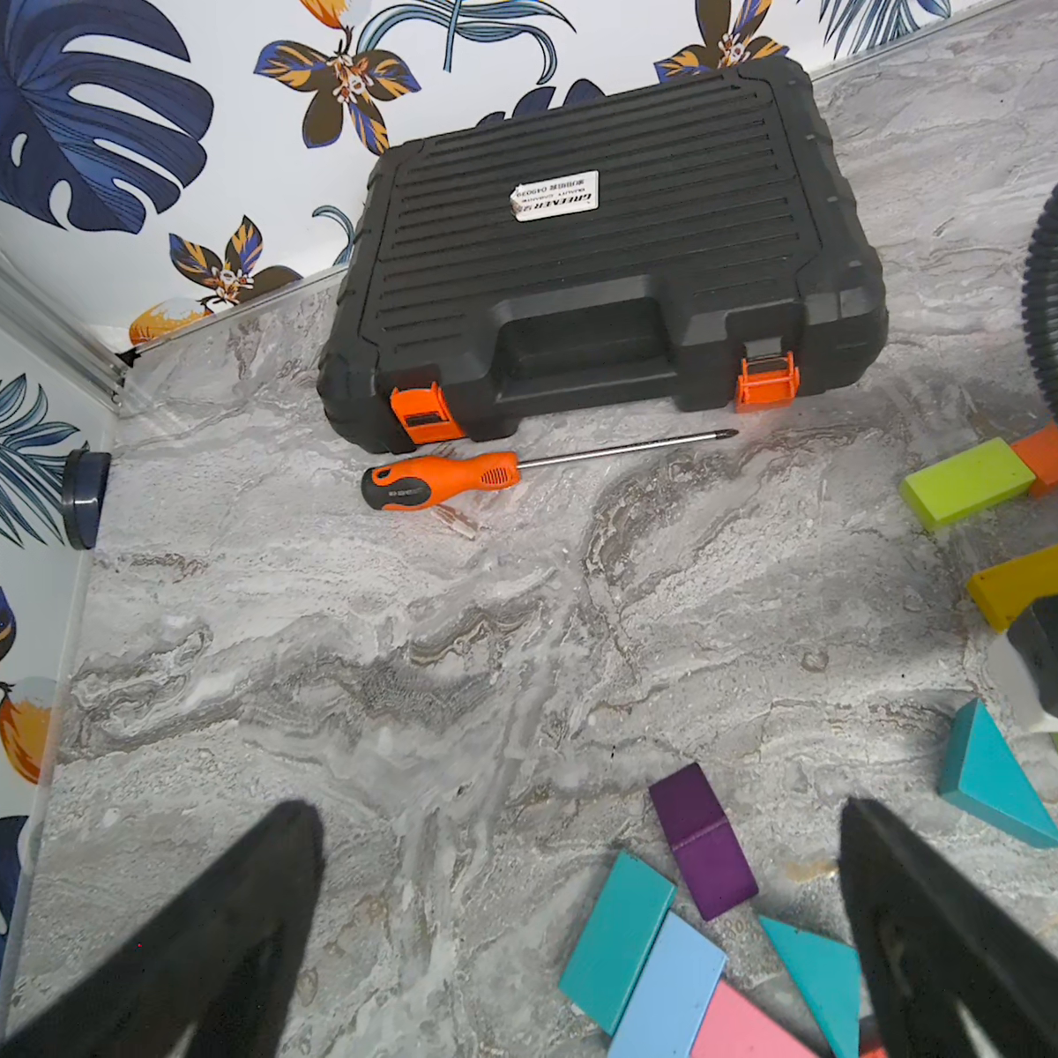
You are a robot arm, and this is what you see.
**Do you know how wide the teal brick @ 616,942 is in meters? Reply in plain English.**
Probably around 0.030 m.

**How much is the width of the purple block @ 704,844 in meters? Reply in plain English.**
I'd estimate 0.029 m.

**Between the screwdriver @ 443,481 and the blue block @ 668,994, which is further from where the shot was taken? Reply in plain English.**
The screwdriver, by depth.

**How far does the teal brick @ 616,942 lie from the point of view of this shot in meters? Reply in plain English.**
That's 0.268 m.

